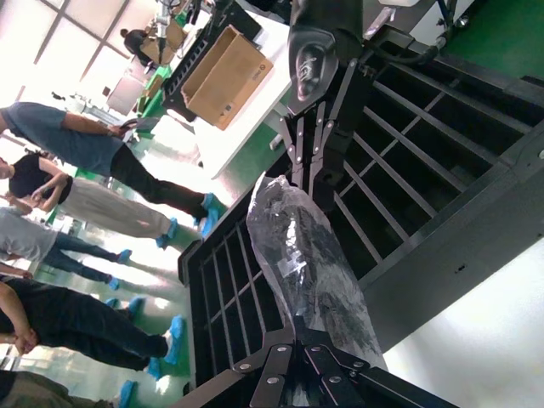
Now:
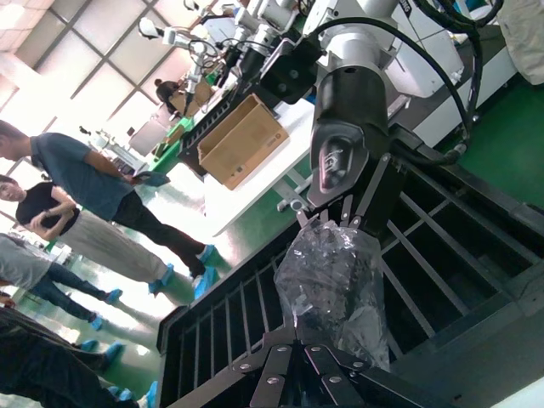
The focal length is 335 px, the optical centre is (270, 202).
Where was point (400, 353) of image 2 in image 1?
[406, 236]
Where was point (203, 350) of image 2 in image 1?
[223, 275]
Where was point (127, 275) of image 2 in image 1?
[133, 235]
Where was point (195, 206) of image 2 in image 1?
[186, 159]
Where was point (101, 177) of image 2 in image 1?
[88, 139]
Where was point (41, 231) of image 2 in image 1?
[38, 203]
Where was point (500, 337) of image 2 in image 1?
[498, 206]
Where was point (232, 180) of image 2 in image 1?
[222, 120]
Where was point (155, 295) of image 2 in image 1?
[164, 249]
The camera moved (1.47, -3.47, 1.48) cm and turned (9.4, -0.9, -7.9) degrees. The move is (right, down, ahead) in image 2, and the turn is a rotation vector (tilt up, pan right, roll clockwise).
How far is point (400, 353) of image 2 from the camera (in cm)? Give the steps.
Same point in image 1: (406, 236)
Lens distortion: small
Without the rotation = (406, 236) rotated by (-9.4, 0.9, 7.9) degrees = (407, 313)
Shift in y = 313 - 353 = -40 px
Pixels from centre = 313 - 202 = 111 px
Depth = (focal length * move down - pixels from centre * move ahead) / shift = (335 * (-3.47) - 111 * 1.48) / (-40) = (-1162.45 - 164.28) / (-40) = -1326.73 / (-40) = 33.2 cm
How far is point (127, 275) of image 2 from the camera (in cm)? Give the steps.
Same point in image 1: (133, 235)
Lens distortion: small
Without the rotation = (133, 235) rotated by (-9.4, 0.9, 7.9) degrees = (129, 272)
Shift in y = 272 - 275 = -3 px, too small to triangulate
Depth: about 266.5 cm
